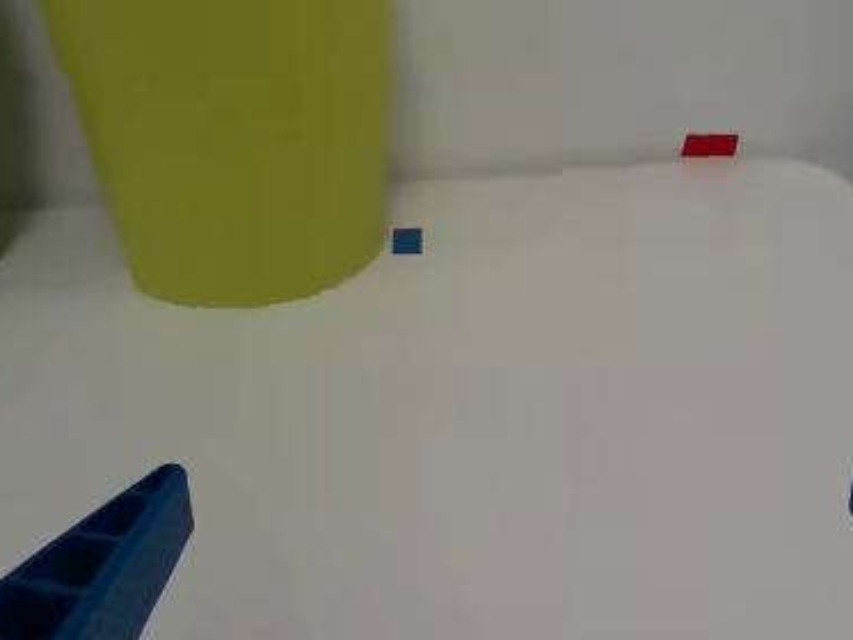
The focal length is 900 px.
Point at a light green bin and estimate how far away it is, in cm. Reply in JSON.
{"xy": [222, 90], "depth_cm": 44.2}
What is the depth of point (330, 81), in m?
0.470
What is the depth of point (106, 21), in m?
0.424
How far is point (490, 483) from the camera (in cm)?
37.3
